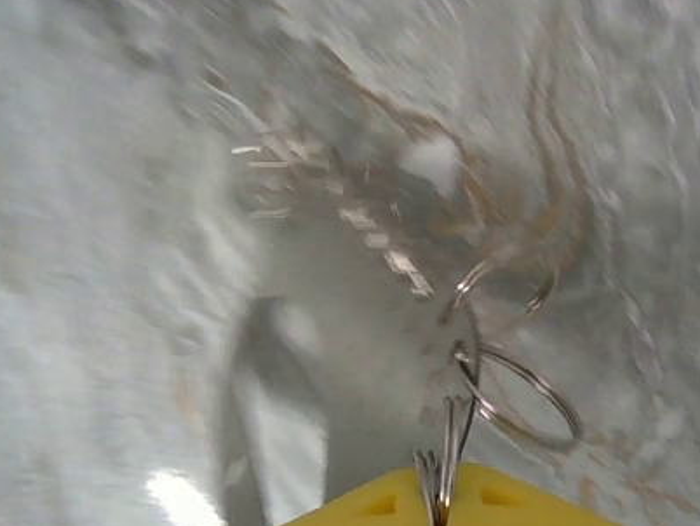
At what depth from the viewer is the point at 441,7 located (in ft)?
0.754

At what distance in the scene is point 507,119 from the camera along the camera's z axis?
0.695 feet

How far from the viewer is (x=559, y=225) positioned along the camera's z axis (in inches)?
7.80

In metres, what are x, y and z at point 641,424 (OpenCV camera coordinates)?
(0.079, 0.044, 0.178)

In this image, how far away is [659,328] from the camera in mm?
181

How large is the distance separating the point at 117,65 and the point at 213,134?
58mm

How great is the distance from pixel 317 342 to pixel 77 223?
110mm

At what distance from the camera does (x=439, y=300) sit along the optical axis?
0.207m

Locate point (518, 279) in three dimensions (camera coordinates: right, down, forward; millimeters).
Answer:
(50, 5, 199)

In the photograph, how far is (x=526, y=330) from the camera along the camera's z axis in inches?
7.67

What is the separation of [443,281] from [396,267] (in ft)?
0.053

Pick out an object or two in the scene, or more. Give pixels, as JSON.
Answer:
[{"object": "blurred grey keyring", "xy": [472, 366]}]

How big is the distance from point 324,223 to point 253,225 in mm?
26

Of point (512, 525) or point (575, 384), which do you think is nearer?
point (512, 525)

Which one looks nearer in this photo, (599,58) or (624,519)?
(624,519)

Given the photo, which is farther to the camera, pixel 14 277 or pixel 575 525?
pixel 14 277

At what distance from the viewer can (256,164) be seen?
242 millimetres

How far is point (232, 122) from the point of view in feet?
0.822
